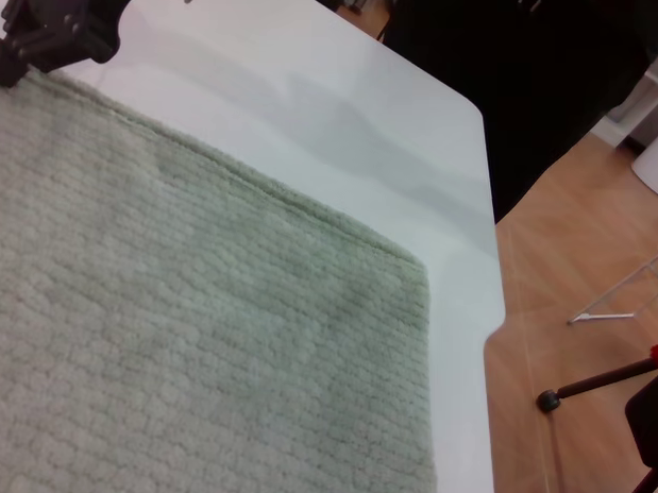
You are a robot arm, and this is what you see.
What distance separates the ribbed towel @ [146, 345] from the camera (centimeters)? 30
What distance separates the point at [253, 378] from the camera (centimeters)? 31
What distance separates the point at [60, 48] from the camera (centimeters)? 32
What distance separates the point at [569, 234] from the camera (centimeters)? 267
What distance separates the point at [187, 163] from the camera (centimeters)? 40
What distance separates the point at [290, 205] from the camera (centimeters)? 42
